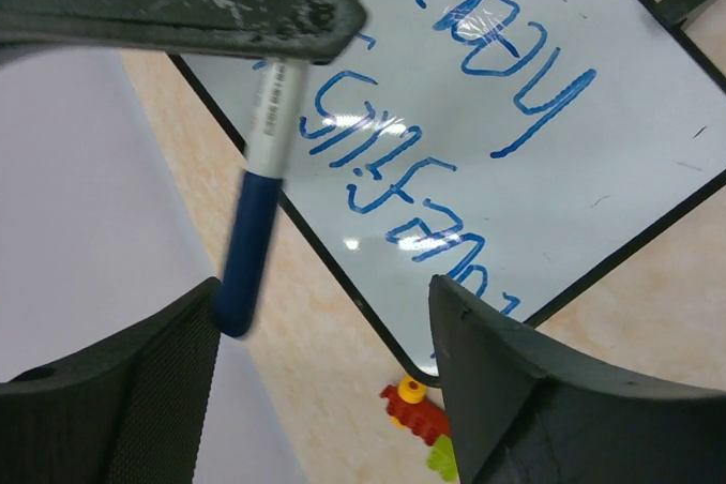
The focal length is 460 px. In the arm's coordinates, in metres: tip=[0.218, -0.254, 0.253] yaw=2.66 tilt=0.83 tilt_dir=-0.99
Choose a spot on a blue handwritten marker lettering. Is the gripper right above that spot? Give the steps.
Blue handwritten marker lettering: at (396, 190)
Going straight down, the gripper lands at: (502, 179)
Offset right in the image ≈ -0.039 m
Offset up in the image ≈ -0.008 m
Image right, in the arm's axes = (cos(yaw), sin(yaw)) = (cos(2.66), sin(2.66)) = (-0.886, 0.463)
Image up, in the arm's axes = (-sin(yaw), cos(yaw)) = (-0.463, -0.886)
Move = offset right * image right + offset up * image up = -0.039 * (-0.886, 0.463) + (-0.008) * (-0.463, -0.886) = (0.038, -0.011) m
New position = tip + move = (0.218, -0.254) + (0.038, -0.011) = (0.256, -0.265) m
Length of the move = sqrt(0.038^2 + (-0.011)^2) = 0.040 m
Lined up (within 0.02 m)? 0.040 >= 0.02, so no
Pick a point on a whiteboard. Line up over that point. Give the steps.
Whiteboard: at (525, 125)
Going straight down, the gripper lands at: (502, 179)
Offset right in the image ≈ -0.001 m
Offset up in the image ≈ 0.023 m
Image right, in the arm's axes = (cos(yaw), sin(yaw)) = (cos(2.66), sin(2.66)) = (-0.886, 0.463)
Image up, in the arm's axes = (-sin(yaw), cos(yaw)) = (-0.463, -0.886)
Move = offset right * image right + offset up * image up = -0.001 * (-0.886, 0.463) + 0.023 * (-0.463, -0.886) = (-0.010, -0.021) m
New position = tip + move = (0.218, -0.254) + (-0.010, -0.021) = (0.208, -0.275) m
Length of the move = sqrt((-0.010)^2 + (-0.021)^2) = 0.023 m
Lined up before the move (within 0.02 m)? 0.023 >= 0.02, so no
